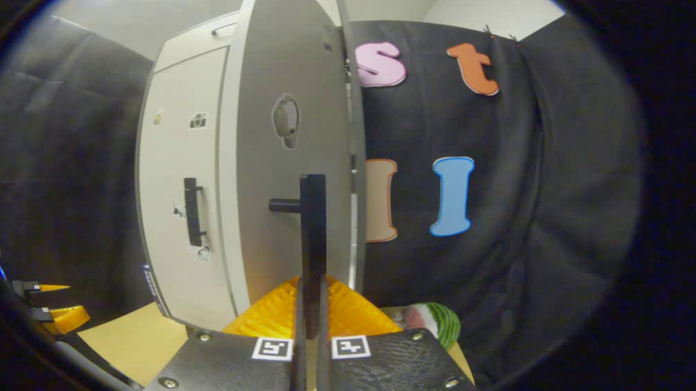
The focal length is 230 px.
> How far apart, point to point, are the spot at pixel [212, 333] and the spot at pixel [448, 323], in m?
0.728 meters.
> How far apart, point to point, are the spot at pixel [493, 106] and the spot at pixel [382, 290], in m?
0.911 meters.
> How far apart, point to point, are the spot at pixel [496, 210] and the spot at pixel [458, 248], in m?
0.217 meters.
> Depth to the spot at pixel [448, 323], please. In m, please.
0.537 meters.
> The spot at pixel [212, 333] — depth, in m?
0.056 meters.
